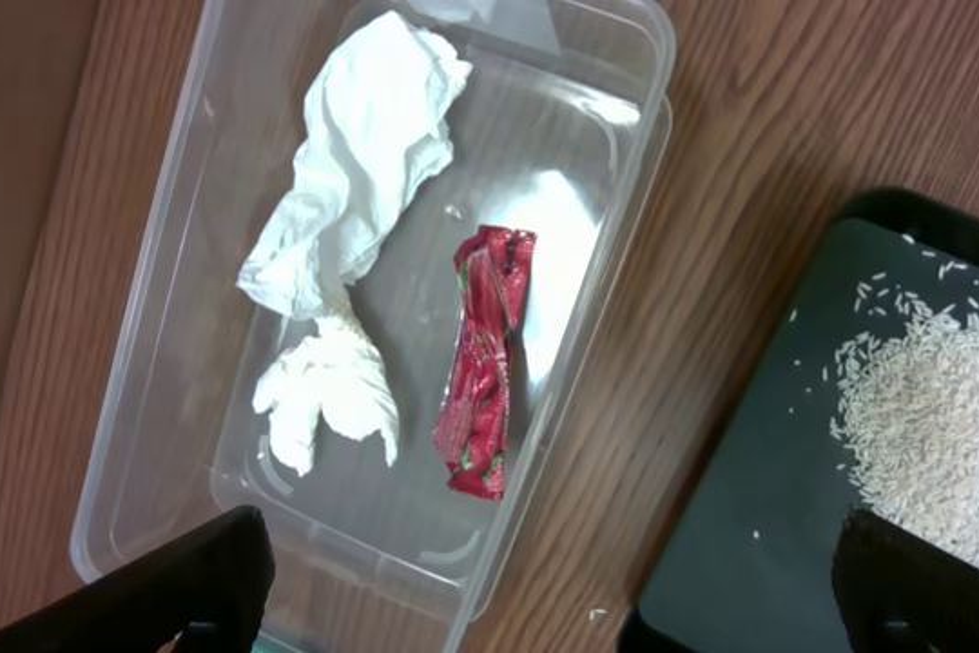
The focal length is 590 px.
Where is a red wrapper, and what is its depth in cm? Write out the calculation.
Pixel: (492, 260)
Edges: (465, 492), (497, 228)
Size in the image = √((497 - 465)² + (492 - 228)²) = 266 px
Real size ≈ 13.5 cm
Distance = focal length × real size / size in the image = 590 × 13.5 / 266 = 29.9 cm
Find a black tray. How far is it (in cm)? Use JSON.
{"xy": [738, 592], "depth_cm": 32.0}
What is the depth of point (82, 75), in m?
0.367
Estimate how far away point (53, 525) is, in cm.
40.2
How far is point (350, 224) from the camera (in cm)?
30.0
